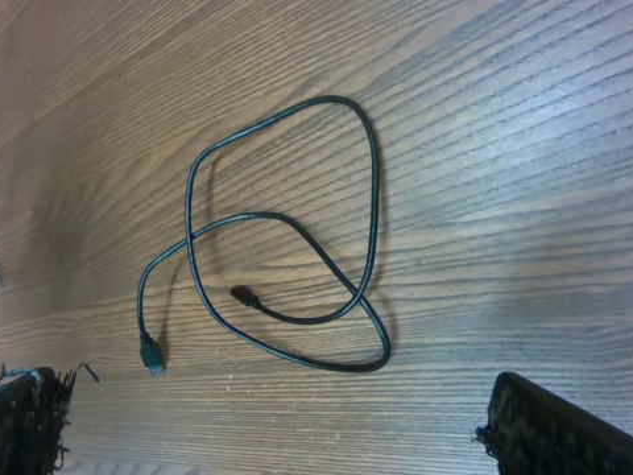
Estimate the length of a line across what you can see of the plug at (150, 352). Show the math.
True span: about 3.5 cm
Edges: (146, 336), (157, 374)
Span in pixels = sqrt((157 - 146)^2 + (374 - 336)^2) = 40 px
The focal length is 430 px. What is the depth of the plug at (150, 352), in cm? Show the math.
Depth = focal length * true span / span in pixels = 430 * 3.5 / 40 = 37.6 cm
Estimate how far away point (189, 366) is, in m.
0.37
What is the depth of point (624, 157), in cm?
21.6
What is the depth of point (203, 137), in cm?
35.1
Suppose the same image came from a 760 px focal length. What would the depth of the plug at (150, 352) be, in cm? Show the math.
Depth = focal length * true span / span in pixels = 760 * 3.5 / 40 = 66.5 cm
